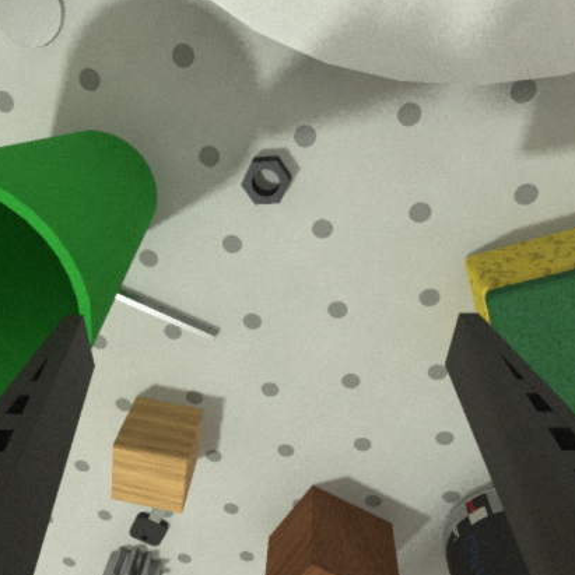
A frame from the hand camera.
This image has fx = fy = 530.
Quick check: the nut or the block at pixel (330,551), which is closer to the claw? The nut is the nearer one.
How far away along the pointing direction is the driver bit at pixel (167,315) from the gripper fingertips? About 0.086 m.
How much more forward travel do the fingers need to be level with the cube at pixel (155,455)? The cube at pixel (155,455) is 0.050 m ahead.
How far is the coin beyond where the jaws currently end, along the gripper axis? That'd be 0.113 m.
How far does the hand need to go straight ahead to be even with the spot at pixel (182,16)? Close to 0.107 m.
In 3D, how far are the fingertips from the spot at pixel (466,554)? The fingertips are 0.181 m from the spot at pixel (466,554).
